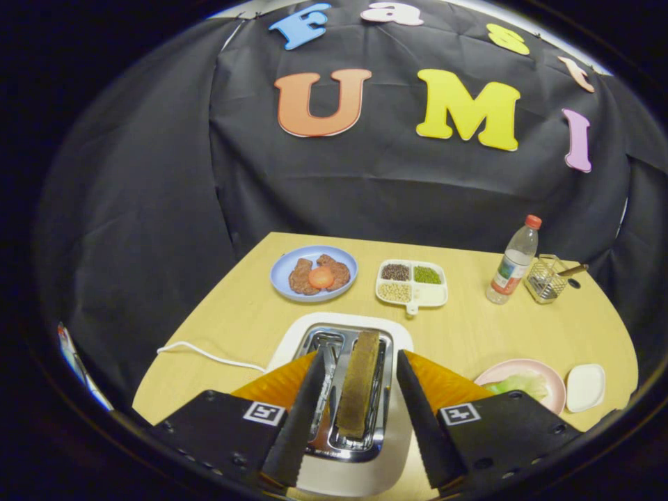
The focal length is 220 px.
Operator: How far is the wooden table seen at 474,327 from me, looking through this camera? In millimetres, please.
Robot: 360 millimetres
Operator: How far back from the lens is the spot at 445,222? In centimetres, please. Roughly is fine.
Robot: 70 centimetres
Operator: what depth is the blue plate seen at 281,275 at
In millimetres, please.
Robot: 517 millimetres
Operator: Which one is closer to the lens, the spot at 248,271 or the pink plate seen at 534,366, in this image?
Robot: the pink plate seen at 534,366
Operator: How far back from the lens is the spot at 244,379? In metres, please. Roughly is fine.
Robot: 0.28 metres
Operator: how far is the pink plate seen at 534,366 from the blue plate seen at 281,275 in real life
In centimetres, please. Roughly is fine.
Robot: 57 centimetres
